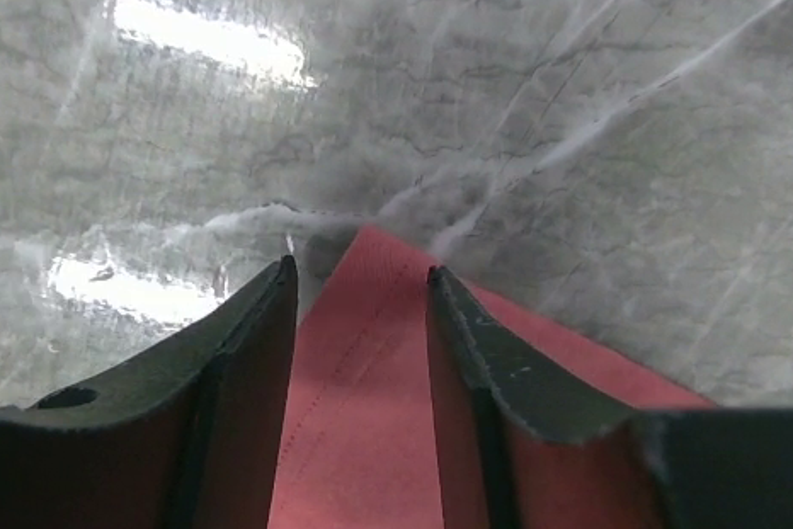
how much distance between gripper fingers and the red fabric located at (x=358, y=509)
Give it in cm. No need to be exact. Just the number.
7
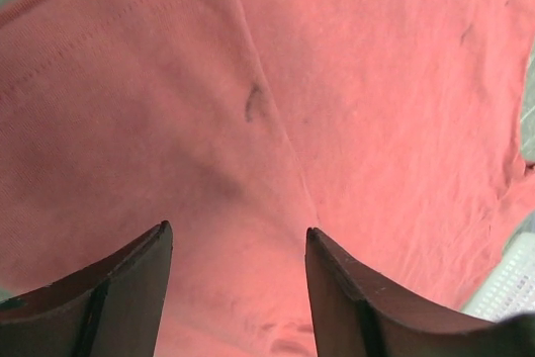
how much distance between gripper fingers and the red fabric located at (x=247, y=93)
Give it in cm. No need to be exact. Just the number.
7
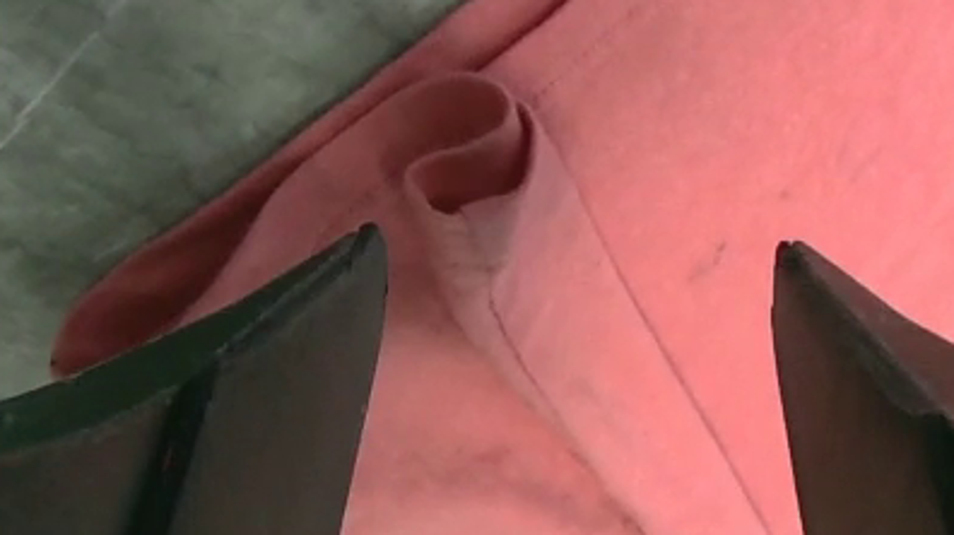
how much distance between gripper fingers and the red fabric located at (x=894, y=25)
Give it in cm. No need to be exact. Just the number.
15
